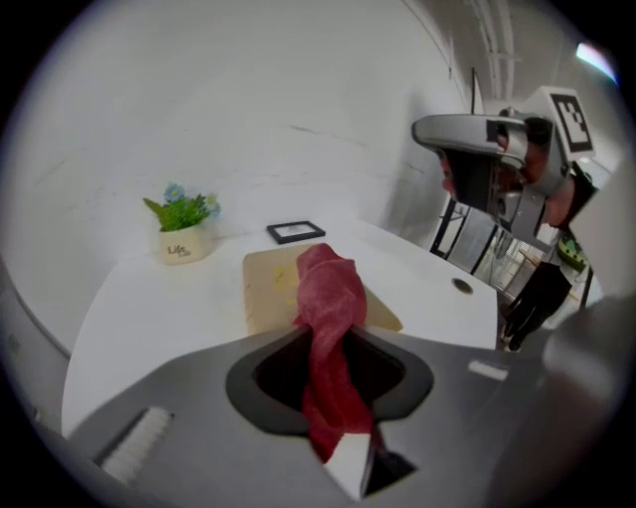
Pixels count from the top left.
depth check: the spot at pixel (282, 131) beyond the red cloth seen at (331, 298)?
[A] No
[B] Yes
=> B
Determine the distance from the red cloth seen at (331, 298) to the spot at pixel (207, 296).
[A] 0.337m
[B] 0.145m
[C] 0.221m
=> C
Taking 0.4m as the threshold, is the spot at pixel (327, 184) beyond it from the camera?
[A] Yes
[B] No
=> A
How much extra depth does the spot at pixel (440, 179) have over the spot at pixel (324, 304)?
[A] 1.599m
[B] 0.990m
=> B
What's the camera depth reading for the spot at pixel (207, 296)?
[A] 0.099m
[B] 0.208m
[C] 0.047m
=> B
